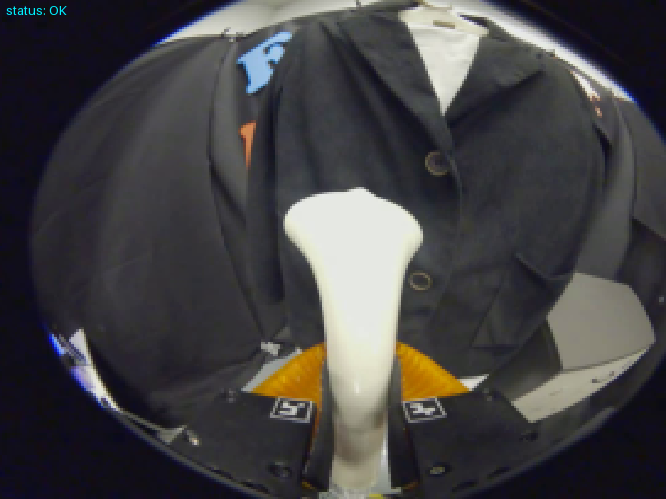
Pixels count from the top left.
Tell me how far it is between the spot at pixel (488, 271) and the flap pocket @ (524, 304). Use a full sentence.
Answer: The Euclidean distance from the spot at pixel (488, 271) to the flap pocket @ (524, 304) measures 71mm.
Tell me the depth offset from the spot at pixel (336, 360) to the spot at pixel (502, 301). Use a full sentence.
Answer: The additional distance from the camera to the spot at pixel (502, 301), beyond the spot at pixel (336, 360), is 55mm.
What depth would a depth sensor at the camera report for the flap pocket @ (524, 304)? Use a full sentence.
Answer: Relative to the camera, the flap pocket @ (524, 304) sits at a depth of 152mm.
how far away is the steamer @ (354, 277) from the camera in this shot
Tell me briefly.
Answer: The distance between the lens and the steamer @ (354, 277) is 117mm.
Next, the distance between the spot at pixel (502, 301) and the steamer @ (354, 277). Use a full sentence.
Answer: The 3D distance between the spot at pixel (502, 301) and the steamer @ (354, 277) comes to 155mm.
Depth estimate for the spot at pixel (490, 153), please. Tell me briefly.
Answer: The depth at the spot at pixel (490, 153) is 116mm.
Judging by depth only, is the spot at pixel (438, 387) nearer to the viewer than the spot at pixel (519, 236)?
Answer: yes
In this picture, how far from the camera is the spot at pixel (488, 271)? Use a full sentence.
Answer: The picture puts the spot at pixel (488, 271) at a depth of 152mm.
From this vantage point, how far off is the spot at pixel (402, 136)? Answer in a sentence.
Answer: The distance between the camera and the spot at pixel (402, 136) comes out to 136mm.
